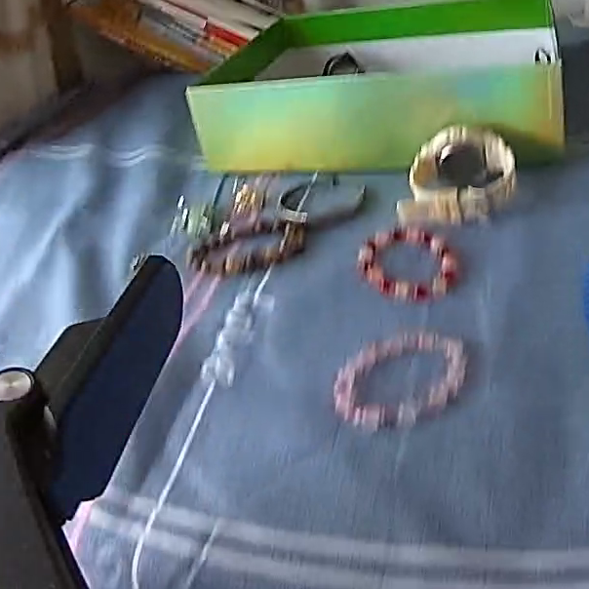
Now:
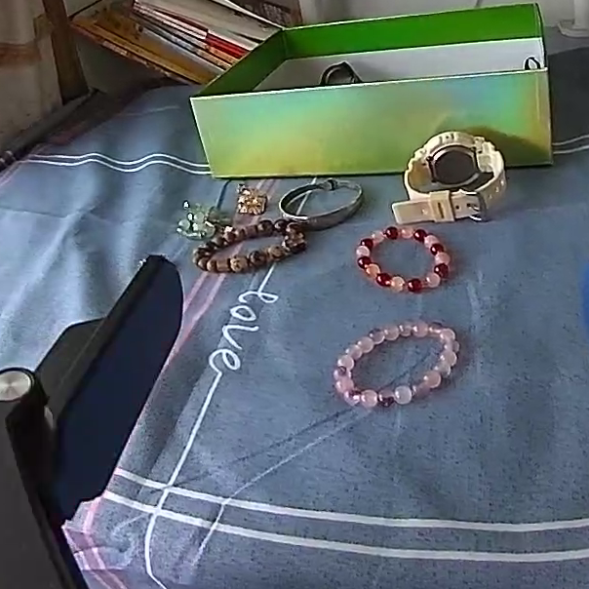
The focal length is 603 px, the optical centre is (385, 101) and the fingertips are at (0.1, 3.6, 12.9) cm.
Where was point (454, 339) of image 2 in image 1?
[461, 351]
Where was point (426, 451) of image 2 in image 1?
[431, 473]
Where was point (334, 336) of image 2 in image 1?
[334, 347]
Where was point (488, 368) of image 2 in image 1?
[496, 383]
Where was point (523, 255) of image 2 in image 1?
[534, 260]
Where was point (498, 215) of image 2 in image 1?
[508, 217]
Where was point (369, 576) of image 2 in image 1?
out of view
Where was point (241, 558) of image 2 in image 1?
[234, 584]
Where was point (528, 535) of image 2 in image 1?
[538, 564]
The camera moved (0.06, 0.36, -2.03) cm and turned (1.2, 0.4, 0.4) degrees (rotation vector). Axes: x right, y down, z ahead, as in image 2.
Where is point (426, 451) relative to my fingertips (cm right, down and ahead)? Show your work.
In image 1: (431, 473)
Lens distortion: too large to triangulate
Depth by eye ≈ 21.7 cm
Right of the camera ≈ 1.7 cm
Down from the camera ≈ 14.3 cm
From the fingertips = (right, down, depth) − fingertips = (1.7, 14.3, 21.7) − (0.1, 3.6, 12.9) = (1.6, 10.7, 8.8) cm
Would closing now pinch that exact spot? no
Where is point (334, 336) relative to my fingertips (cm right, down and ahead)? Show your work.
In image 1: (334, 347)
Lens distortion: significant, but it mostly cancels in the depth
Corrected for the turn = (334, 347) rotated by (-1.2, -0.4, -0.4) degrees = (331, 362)
Parallax in y = 362 − 336 = 26 px
Pixels from centre = 362 − 101 = 261 px
Depth = (focal length × move down − pixels from centre × move ahead) / parallax = (603 × 0.36 − 261 × (-2.03)) / 26 = (217.08 − (-529.83)) / 26 = 746.91 / 26 = 28.7 cm
Right of the camera ≈ -2.6 cm
Down from the camera ≈ 11.9 cm
From the fingertips = (right, down, depth) − fingertips = (-2.6, 11.9, 28.7) − (0.1, 3.6, 12.9) = (-2.7, 8.3, 15.8) cm
Would closing now pinch that exact spot? no
